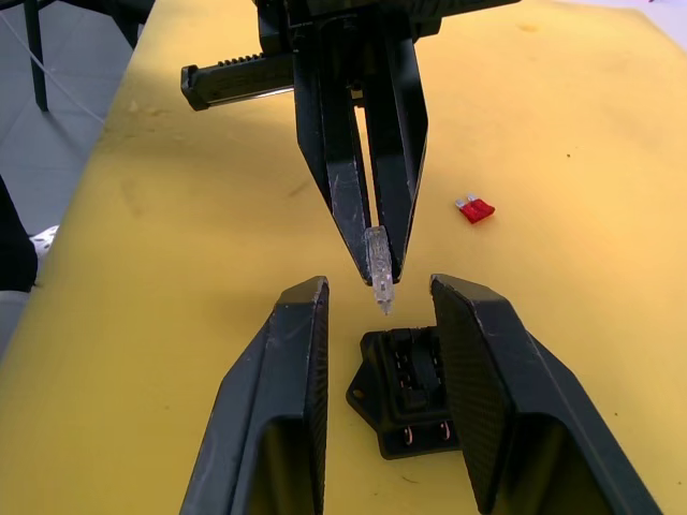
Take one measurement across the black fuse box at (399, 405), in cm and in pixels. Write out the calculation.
Physical span ≈ 4.8 cm
Edge pixels: (385, 331), (409, 455)
Apparent span = √((409 − 385)² + (455 − 331)²) = 126 px
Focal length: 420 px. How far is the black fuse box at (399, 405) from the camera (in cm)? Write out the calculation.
Depth = focal length × physical span ÷ apparent span = 420 × 4.8 ÷ 126 = 16.0 cm
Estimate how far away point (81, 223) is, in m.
0.207
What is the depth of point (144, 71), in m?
0.292
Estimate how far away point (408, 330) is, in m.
0.168
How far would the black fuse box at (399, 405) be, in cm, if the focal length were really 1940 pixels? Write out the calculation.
Depth = focal length × physical span ÷ apparent span = 1940 × 4.8 ÷ 126 = 73.9 cm
